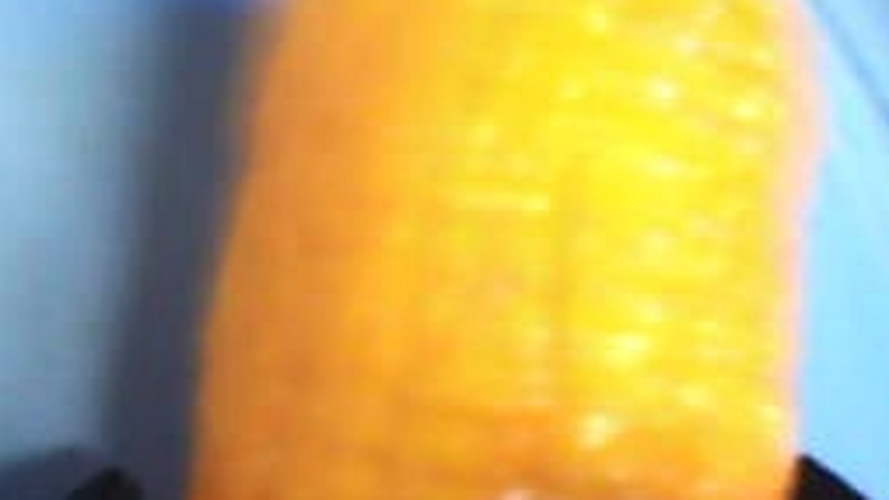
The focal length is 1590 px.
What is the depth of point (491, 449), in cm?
10.3
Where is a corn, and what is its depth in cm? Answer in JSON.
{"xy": [495, 421], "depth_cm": 10.4}
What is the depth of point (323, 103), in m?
0.116
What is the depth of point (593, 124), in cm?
11.2
